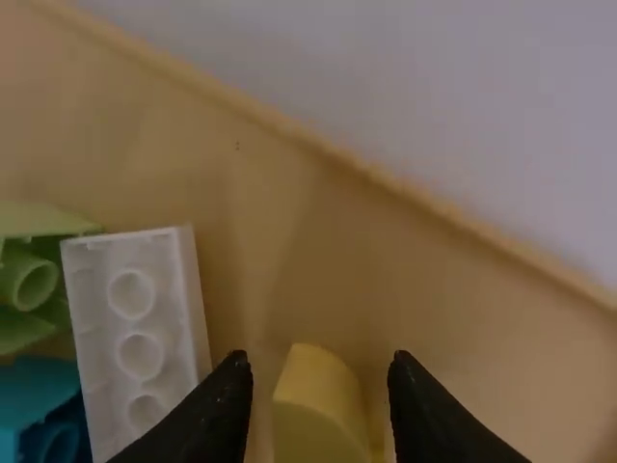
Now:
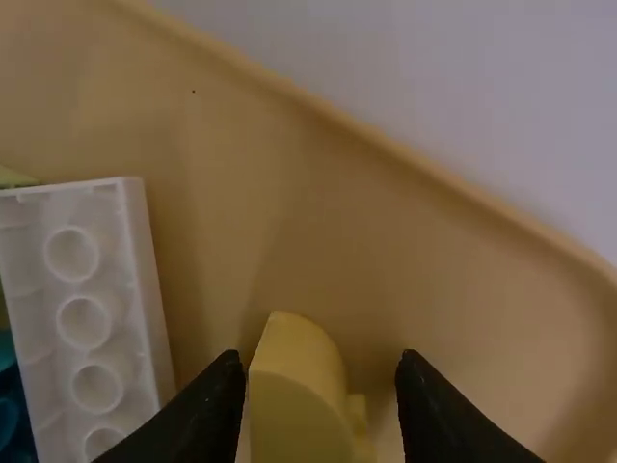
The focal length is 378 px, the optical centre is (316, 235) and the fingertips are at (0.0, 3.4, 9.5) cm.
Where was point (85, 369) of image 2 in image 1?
[140, 399]
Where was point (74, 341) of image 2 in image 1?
[130, 372]
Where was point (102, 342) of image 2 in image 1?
[155, 374]
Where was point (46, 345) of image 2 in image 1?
[106, 376]
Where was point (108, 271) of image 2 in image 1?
[162, 309]
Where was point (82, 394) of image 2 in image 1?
[136, 421]
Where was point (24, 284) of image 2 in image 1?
[90, 320]
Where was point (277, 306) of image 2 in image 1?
[298, 337]
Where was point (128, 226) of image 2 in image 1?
[181, 269]
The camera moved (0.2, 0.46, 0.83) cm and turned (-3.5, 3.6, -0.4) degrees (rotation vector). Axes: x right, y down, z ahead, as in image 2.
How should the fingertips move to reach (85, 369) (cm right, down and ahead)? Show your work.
Same point in image 1: (140, 399)
Lens distortion: small
Without the rotation = (140, 399) rotated by (3.5, -3.6, 0.4) degrees = (114, 376)
Shift in x = 114 − 85 = 29 px
Pixels from centre = 114 − 316 = -202 px
Depth = (focal length × move right − pixels from centre × move ahead) ÷ shift = (378 × 0.2 − (-202) × 0.83) ÷ 29 = (75.6 − (-167.66)) ÷ 29 = 243.26 ÷ 29 = 8.4 cm
Right of the camera = (x − centre x) × depth ÷ focal length = (85 − 316) × 8.4 ÷ 378 = -5.1 cm
Down from the camera = (y − centre y) × depth ÷ focal length = (369 − 235) × 8.4 ÷ 378 = 3.0 cm
From the fingertips = (right, down, depth) − fingertips = (-5.1, 3.0, 8.4) − (0.0, 3.4, 9.5) = (-5.1, -0.4, -1.1) cm
Between the fingers? no
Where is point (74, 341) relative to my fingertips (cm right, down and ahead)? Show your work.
Same point in image 1: (130, 372)
Lens distortion: small
Without the rotation = (130, 372) rotated by (3.5, -3.6, 0.4) degrees = (103, 349)
Shift in x = 103 − 74 = 29 px
Pixels from centre = 103 − 316 = -213 px
Depth = (focal length × move right − pixels from centre × move ahead) ÷ shift = (378 × 0.2 − (-213) × 0.83) ÷ 29 = (75.6 − (-176.79)) ÷ 29 = 252.39 ÷ 29 = 8.7 cm
Right of the camera = (x − centre x) × depth ÷ focal length = (74 − 316) × 8.7 ÷ 378 = -5.6 cm
Down from the camera = (y − centre y) × depth ÷ focal length = (341 − 235) × 8.7 ÷ 378 = 2.4 cm
From the fingertips = (right, down, depth) − fingertips = (-5.6, 2.4, 8.7) − (0.0, 3.4, 9.5) = (-5.6, -1.0, -0.8) cm
Between the fingers? no
